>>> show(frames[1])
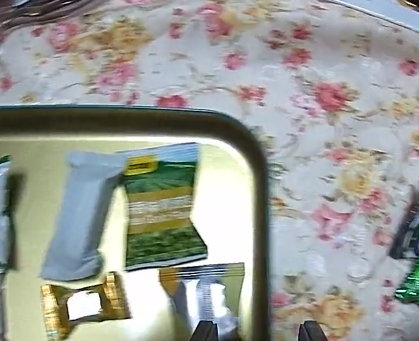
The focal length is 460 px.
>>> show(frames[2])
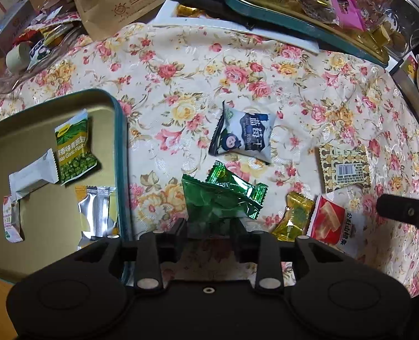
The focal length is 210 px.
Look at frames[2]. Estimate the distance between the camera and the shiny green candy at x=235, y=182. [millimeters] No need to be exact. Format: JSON {"answer_mm": 186}
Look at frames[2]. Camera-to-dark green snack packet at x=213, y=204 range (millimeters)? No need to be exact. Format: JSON {"answer_mm": 153}
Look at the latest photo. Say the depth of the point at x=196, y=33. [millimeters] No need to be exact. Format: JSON {"answer_mm": 205}
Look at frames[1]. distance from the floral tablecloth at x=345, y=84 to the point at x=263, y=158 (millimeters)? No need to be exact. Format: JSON {"answer_mm": 91}
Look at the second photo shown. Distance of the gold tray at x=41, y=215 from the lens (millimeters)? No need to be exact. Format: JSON {"answer_mm": 174}
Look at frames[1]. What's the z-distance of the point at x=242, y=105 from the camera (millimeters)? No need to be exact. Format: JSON {"answer_mm": 295}
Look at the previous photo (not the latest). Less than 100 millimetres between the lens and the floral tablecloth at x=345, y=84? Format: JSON {"answer": false}
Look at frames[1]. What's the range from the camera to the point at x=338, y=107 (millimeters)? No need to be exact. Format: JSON {"answer_mm": 295}
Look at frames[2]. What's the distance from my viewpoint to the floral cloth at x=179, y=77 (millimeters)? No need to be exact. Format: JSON {"answer_mm": 214}
